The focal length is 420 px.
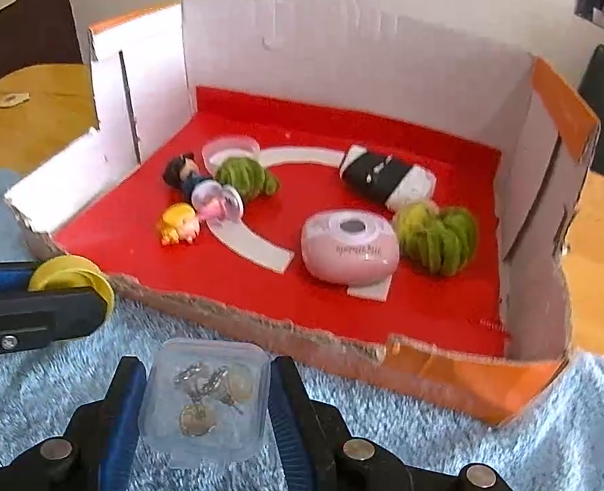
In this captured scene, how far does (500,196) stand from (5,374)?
33.6 centimetres

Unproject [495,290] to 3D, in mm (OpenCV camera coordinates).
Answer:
(111, 23, 218)

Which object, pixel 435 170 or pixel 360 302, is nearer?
pixel 360 302

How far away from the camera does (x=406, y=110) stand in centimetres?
29.7

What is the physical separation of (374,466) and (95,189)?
0.25 metres

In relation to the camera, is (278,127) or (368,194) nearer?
(368,194)

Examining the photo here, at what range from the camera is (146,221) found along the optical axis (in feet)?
0.78

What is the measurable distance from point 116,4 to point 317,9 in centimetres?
132.9

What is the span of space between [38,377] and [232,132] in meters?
0.23

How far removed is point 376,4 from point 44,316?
1.24m

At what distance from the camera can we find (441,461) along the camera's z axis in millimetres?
150

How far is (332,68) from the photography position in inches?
11.60

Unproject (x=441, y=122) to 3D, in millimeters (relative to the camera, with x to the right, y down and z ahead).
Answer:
(107, -90, 293)

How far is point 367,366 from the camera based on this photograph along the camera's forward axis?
16.5cm

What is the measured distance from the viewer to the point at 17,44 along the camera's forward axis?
1063 millimetres

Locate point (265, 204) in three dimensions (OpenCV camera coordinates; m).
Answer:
(-0.023, -0.025, 0.260)

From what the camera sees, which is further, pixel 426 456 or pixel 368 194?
pixel 368 194

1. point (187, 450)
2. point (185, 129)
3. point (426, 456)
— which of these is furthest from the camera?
point (185, 129)

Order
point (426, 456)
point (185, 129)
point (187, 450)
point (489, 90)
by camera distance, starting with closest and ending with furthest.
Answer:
point (187, 450), point (426, 456), point (489, 90), point (185, 129)

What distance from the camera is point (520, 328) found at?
0.613 feet

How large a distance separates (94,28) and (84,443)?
23.4cm

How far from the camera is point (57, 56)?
1.27 m

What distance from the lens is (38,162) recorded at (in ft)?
0.98
